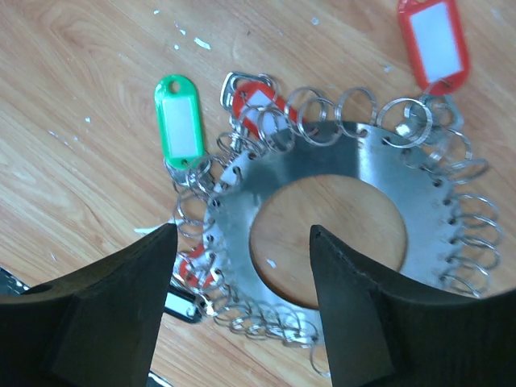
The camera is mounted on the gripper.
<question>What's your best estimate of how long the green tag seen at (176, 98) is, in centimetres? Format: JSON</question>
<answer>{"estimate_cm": 4.9}</answer>
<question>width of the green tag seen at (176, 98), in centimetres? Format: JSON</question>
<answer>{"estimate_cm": 2.3}</answer>
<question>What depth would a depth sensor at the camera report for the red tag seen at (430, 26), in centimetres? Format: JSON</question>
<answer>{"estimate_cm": 13.3}</answer>
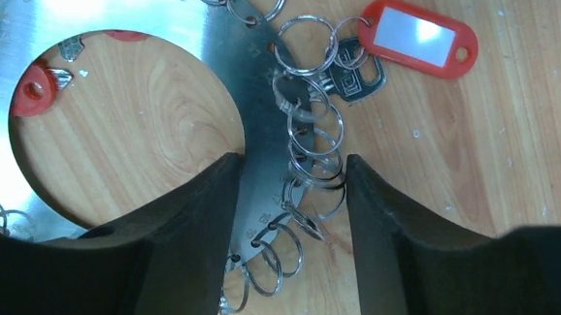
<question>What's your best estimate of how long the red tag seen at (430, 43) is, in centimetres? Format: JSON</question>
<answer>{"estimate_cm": 4.6}</answer>
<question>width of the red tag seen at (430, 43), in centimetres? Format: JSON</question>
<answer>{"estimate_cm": 2.2}</answer>
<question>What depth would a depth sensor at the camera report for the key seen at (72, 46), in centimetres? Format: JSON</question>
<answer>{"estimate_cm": 13.4}</answer>
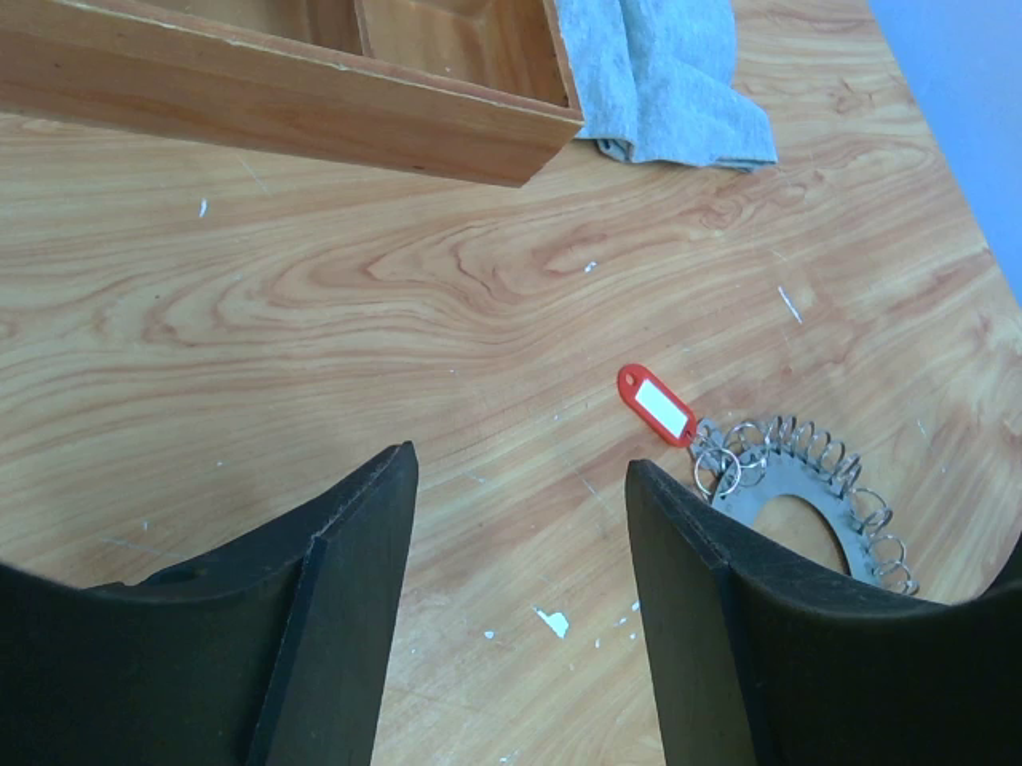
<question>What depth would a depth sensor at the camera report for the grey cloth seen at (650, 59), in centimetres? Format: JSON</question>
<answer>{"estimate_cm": 32.6}</answer>
